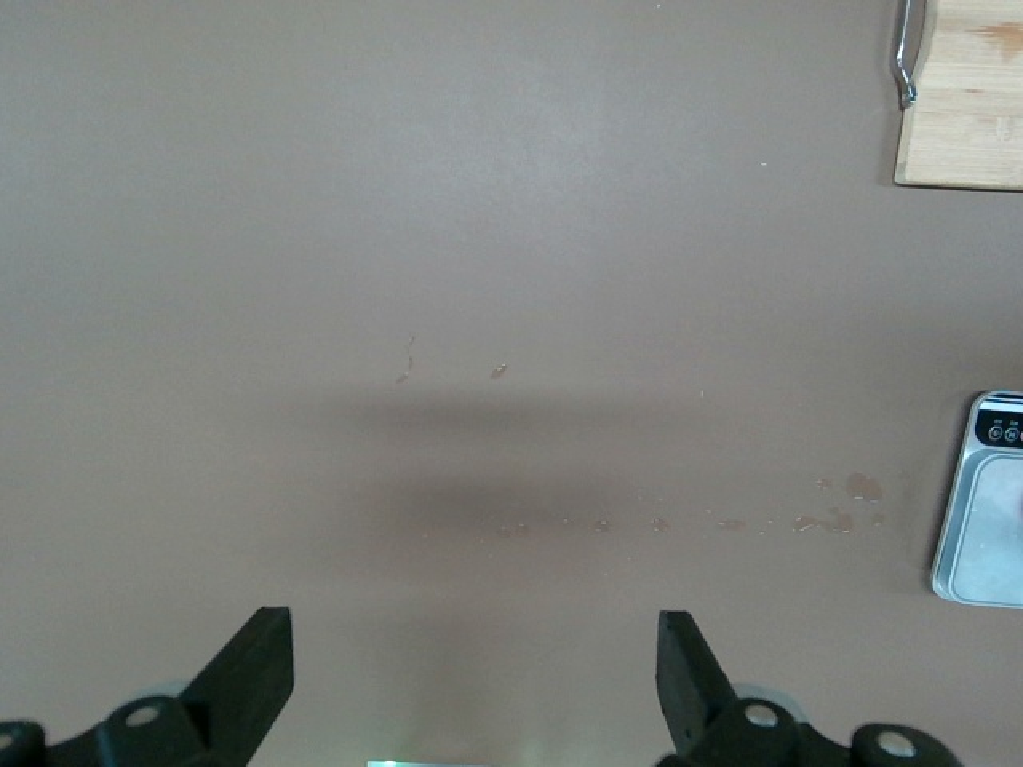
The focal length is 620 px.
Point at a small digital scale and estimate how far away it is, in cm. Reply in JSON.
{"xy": [979, 560], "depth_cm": 55.4}
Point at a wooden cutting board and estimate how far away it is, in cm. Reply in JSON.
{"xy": [961, 139], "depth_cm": 50.6}
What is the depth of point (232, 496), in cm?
57.7
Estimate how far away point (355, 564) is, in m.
0.591
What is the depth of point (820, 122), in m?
0.509
